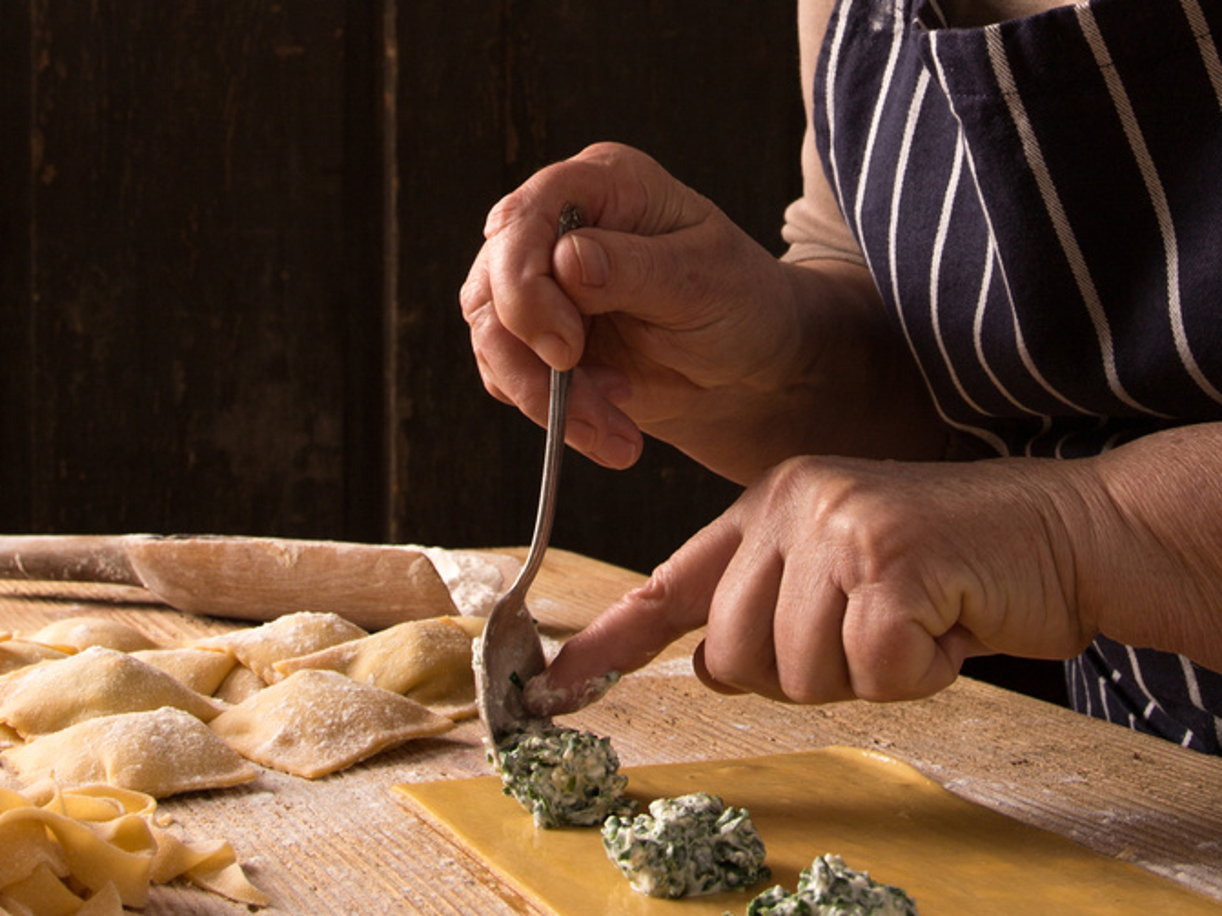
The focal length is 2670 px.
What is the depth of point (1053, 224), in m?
0.805
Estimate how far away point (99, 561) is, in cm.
108.4
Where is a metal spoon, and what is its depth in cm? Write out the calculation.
Pixel: (509, 614)
Edge pixels: (494, 742), (583, 215)
Apparent size = sqrt((583 - 494)**2 + (742 - 215)**2) = 534 px
Physical size ~ 16.5 cm
Depth = focal length * physical size / apparent size = 2670 * 16.5 / 534 = 82.5 cm
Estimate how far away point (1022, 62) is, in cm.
78.4
